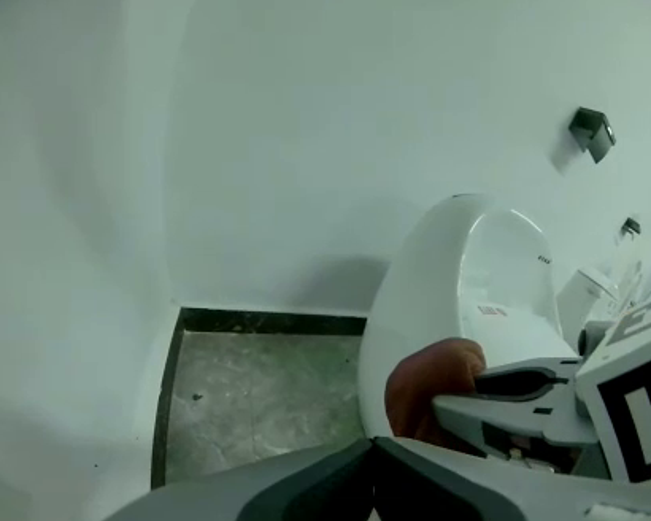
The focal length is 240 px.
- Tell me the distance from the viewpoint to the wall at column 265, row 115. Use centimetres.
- 49.5 cm
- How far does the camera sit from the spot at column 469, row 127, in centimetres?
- 55.9 cm
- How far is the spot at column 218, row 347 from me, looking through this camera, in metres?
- 0.678 m
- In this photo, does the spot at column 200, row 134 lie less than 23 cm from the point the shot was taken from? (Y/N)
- N
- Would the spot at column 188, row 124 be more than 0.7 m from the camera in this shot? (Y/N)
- N
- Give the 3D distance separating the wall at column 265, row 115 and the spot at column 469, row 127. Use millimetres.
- 502 mm
